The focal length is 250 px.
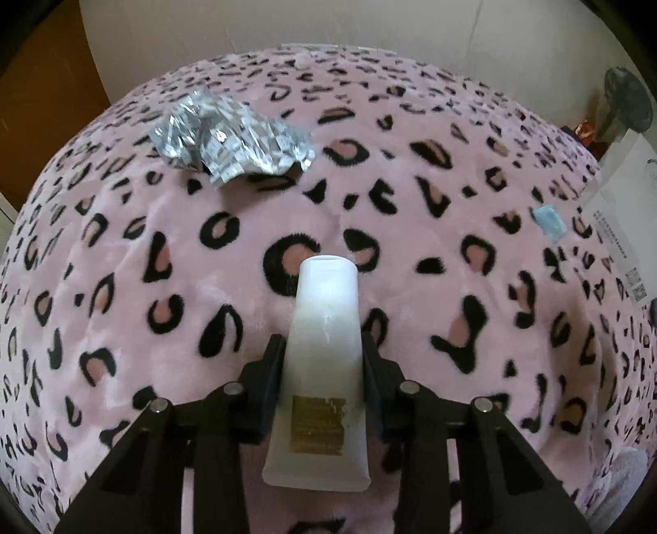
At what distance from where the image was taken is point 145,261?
135mm

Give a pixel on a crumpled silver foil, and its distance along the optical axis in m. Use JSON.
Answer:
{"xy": [230, 137], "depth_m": 0.140}

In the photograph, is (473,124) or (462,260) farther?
(473,124)

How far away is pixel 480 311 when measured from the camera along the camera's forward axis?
0.126 meters

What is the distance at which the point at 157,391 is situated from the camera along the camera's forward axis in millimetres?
105

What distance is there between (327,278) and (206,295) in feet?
0.232

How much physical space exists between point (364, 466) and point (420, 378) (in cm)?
5.5

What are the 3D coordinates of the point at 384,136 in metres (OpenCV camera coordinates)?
(0.055, -0.122, 0.193)

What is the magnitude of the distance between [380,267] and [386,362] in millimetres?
61

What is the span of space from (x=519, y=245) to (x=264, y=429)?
20.7 cm

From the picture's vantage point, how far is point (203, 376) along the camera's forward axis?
0.366ft

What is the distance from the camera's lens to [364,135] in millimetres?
190

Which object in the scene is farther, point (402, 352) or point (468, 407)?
point (402, 352)

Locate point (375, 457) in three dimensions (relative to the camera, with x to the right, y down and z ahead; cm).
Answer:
(2.5, 8.7, 9.6)

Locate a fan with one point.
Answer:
(628, 104)

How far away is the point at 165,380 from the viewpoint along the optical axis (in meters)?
0.107

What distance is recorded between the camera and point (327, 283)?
0.358ft

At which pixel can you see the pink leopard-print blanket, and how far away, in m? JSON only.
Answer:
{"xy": [410, 229], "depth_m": 0.151}

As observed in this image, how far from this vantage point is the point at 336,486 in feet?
0.231

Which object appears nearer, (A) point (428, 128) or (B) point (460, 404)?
(B) point (460, 404)

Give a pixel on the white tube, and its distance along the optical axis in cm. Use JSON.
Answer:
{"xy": [322, 357], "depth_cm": 9.4}
